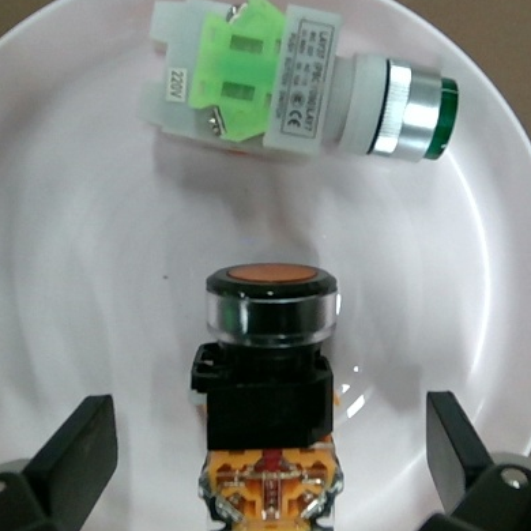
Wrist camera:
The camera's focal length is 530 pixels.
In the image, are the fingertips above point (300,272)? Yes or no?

No

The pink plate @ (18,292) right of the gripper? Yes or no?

No

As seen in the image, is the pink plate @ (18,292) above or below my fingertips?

Above

